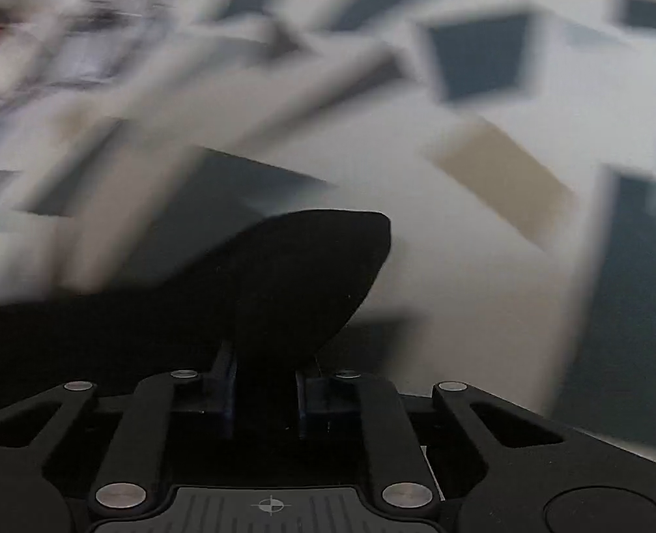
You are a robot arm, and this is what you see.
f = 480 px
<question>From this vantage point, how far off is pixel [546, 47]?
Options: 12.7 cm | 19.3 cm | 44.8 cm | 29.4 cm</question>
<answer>29.4 cm</answer>
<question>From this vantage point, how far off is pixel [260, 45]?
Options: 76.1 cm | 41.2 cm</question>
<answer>41.2 cm</answer>
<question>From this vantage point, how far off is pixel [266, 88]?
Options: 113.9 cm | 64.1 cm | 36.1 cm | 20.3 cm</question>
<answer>36.1 cm</answer>
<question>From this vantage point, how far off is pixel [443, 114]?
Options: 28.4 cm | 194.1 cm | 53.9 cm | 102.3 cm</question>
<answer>28.4 cm</answer>
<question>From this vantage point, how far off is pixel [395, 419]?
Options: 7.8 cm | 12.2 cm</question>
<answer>7.8 cm</answer>
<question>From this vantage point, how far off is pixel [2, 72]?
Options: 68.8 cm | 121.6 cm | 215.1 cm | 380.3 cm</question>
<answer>68.8 cm</answer>
